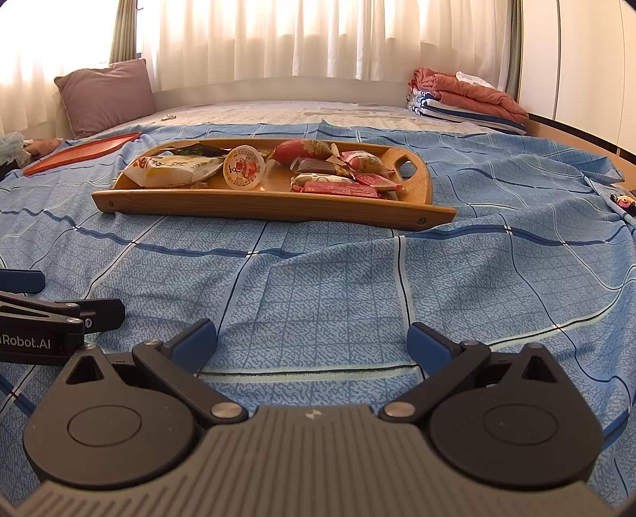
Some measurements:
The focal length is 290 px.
Taking depth into account, what's the distance between the spot at pixel x=400, y=288 and the pillow at pixel x=105, y=95 (m)? Leave out the unit.
Answer:
1.621
What distance is the pillow at pixel x=105, y=95 from the camera at (m)? Leave out the unit.
Answer:
1.055
At what distance from the camera does the spot at pixel x=287, y=506 appear (m)? Leave out the unit.
Answer:
0.032
Find the depth of the spot at pixel x=400, y=288. (in m) Leave out the unit.
Answer:
0.181
How far from the camera would you say the spot at pixel x=188, y=230 is (m)? Leave out the unit.
Answer:
0.240
what depth is the spot at pixel x=161, y=51 at
(in m) Leave out the unit.
Answer:
1.298
